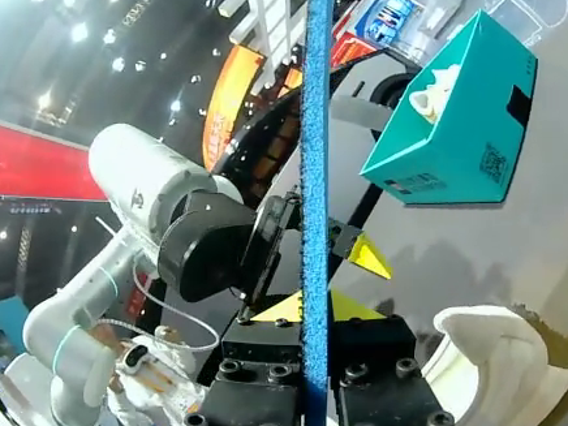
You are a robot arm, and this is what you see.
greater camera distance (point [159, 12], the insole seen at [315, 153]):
point [159, 12]
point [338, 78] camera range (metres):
2.53
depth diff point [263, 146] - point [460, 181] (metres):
2.36
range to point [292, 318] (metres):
0.09
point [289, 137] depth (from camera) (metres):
2.69
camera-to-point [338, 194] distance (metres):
2.60
